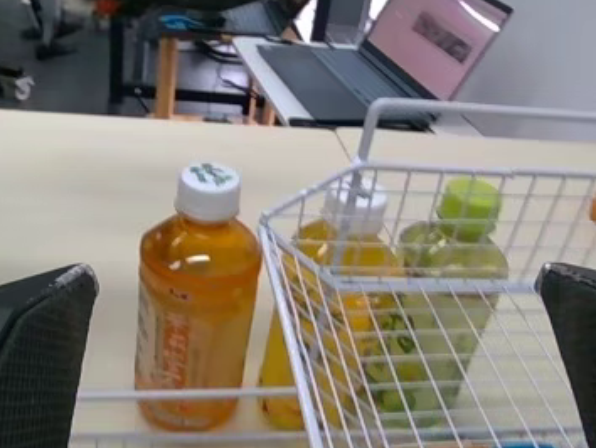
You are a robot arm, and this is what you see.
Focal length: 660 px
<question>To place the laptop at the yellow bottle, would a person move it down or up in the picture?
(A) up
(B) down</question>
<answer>B</answer>
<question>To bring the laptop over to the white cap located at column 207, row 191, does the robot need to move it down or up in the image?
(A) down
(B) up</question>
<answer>A</answer>
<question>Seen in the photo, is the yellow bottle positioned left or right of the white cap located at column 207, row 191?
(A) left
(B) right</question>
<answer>B</answer>
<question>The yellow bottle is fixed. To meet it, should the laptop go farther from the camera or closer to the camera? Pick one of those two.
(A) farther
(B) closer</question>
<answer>B</answer>
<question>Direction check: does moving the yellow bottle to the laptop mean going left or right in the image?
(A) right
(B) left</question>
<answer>A</answer>
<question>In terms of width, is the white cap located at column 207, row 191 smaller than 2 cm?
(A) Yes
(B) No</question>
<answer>B</answer>
